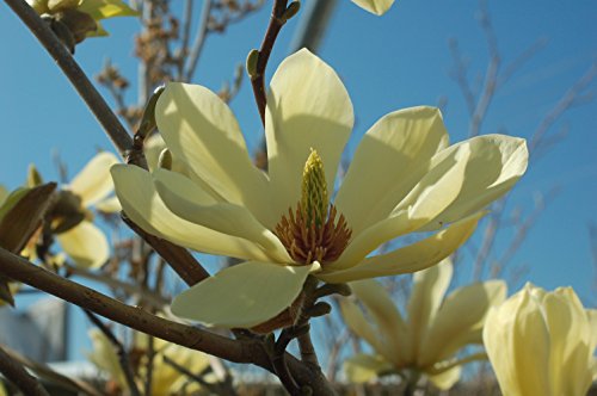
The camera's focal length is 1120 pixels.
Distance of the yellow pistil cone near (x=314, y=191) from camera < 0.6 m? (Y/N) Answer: Y
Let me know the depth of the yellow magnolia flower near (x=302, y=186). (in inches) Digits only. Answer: 14.9
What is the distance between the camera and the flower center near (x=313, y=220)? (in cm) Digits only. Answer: 38.3
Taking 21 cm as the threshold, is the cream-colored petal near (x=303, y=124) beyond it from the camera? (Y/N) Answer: Y
